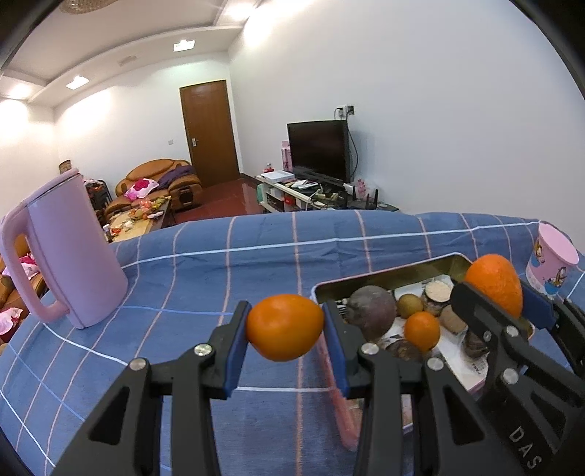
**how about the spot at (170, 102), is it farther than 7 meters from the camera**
no

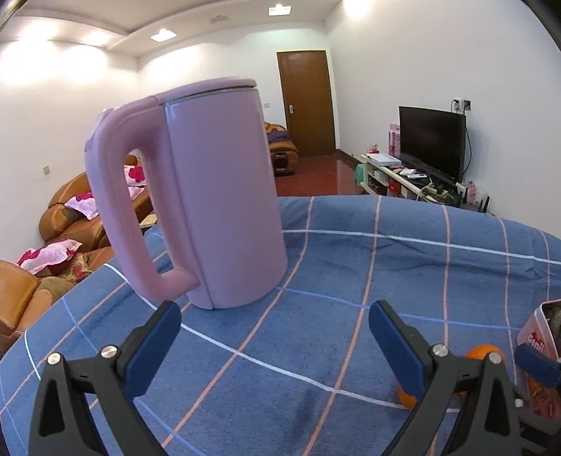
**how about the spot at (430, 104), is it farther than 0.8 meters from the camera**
yes

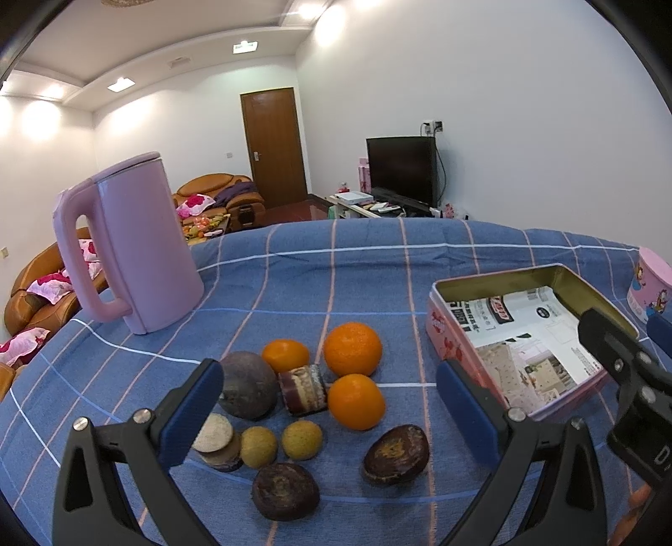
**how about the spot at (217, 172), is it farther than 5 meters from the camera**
no

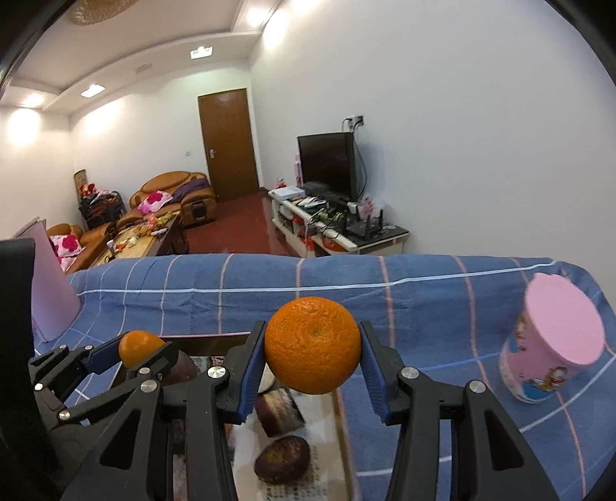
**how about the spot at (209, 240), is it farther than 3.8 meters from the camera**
no

